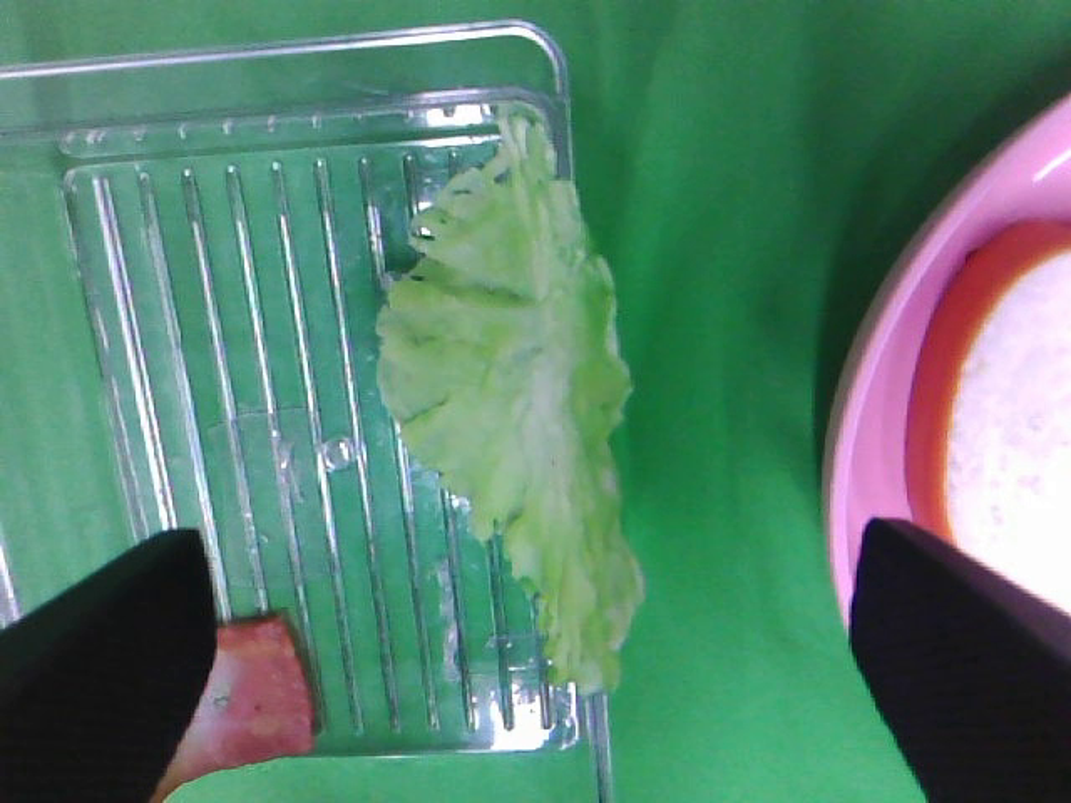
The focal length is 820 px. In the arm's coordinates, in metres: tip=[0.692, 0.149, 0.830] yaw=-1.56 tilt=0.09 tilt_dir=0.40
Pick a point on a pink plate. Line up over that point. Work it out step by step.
Pink plate: at (1024, 183)
Going straight down, the gripper lands at: (537, 403)
Gap right in the image: about 0.106 m
Gap up in the image: about 0.054 m
Image right, in the arm's axes = (cos(yaw), sin(yaw)) = (cos(-1.56), sin(-1.56)) = (0.011, -1.000)
Image up, in the arm's axes = (-sin(yaw), cos(yaw)) = (1.000, 0.011)
Move = gap right * image right + gap up * image up = 0.106 * (0.011, -1.000) + 0.054 * (1.000, 0.011) = (0.055, -0.105) m
New position = tip + move = (0.692, 0.149) + (0.055, -0.105) = (0.747, 0.044) m
Distance to move = sqrt(0.055^2 + (-0.105)^2) = 0.119 m
Lined up before moving (within 0.02 m)? 0.119 >= 0.02, so no
